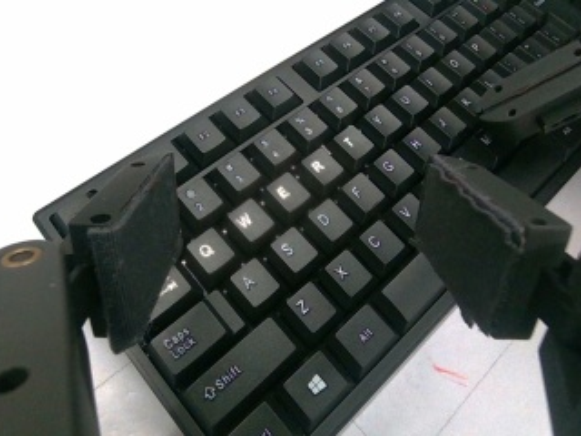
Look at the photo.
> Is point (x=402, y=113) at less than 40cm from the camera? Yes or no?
Yes
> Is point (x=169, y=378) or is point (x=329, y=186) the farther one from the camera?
Point (x=329, y=186)
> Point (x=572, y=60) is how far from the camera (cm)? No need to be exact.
16cm
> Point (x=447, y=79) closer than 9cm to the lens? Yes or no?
No
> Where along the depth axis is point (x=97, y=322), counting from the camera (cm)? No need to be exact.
8cm
